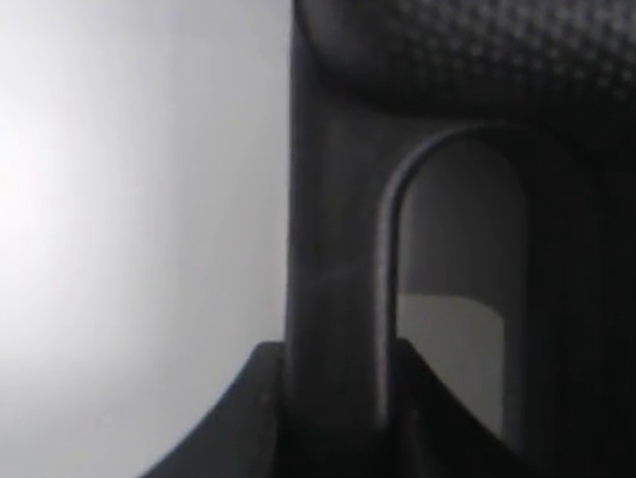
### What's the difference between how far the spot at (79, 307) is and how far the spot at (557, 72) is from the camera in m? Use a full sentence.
Taking the spot at (557, 72) as the reference, the spot at (79, 307) is farther away by 0.032 metres.

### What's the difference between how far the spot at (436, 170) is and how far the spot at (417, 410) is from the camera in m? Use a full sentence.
Taking the spot at (417, 410) as the reference, the spot at (436, 170) is farther away by 0.028 metres.

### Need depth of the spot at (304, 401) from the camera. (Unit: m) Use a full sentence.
Measured from the camera, the spot at (304, 401) is 0.093 metres away.

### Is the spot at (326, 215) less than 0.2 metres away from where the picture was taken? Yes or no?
Yes

